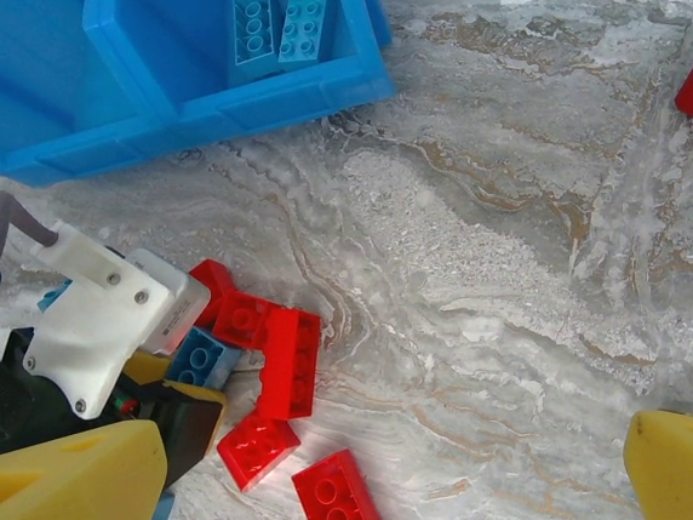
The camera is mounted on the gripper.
Relative to the blue tray located at <116, 56>, is the camera's pointing error a rightward one?
yes
Which way should the camera turn, right or left, for the blue tray located at <116, 56> to still be visible after whatever is at the centre of the current view has left the frame?
left
When laying out callouts, which side of the small blue brick located at <308, 29>, left or right, is farther from the gripper?
left
